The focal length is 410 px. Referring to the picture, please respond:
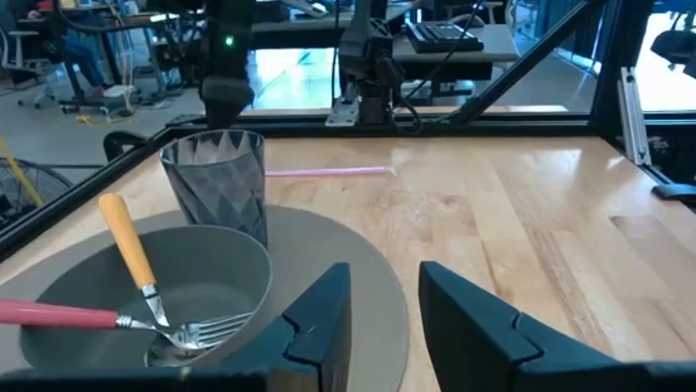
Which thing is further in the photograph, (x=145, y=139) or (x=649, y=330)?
(x=145, y=139)

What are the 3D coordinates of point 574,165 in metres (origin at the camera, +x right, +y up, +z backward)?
(0.328, 0.044, -0.593)

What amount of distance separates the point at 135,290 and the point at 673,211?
57.2 cm

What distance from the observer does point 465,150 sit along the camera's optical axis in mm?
670

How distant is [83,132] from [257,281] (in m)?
3.879

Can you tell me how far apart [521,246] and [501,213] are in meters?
0.070

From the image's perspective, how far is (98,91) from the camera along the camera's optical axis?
404.0 cm

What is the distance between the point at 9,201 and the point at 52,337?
2.019 m

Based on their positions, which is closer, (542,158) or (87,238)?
(87,238)

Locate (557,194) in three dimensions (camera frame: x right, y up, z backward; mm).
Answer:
(267, 1, -520)

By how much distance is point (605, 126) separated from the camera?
67.6 cm

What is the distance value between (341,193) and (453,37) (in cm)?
81.5

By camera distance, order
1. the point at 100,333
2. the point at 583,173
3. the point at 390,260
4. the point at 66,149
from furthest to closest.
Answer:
the point at 66,149 > the point at 583,173 > the point at 390,260 > the point at 100,333

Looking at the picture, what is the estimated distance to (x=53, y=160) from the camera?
2.952 meters

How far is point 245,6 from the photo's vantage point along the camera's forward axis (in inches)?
18.22

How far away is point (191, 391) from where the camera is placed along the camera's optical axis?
3.5 cm

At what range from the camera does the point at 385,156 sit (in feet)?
2.155

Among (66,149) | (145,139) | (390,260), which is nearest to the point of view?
(390,260)

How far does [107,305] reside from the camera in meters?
0.321

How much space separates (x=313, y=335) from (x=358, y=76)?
63.7cm

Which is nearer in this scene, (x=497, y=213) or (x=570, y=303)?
(x=570, y=303)

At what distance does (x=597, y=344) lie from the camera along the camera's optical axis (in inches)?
11.96

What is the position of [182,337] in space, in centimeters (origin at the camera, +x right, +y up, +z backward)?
(-12.2, -10.4, -29.6)
